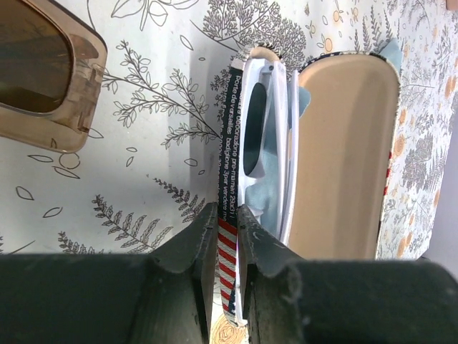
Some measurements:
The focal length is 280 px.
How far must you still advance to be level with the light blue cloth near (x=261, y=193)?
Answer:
0.7 centimetres.
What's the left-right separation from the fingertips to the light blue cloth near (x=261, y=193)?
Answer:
Right by 1.9 centimetres.
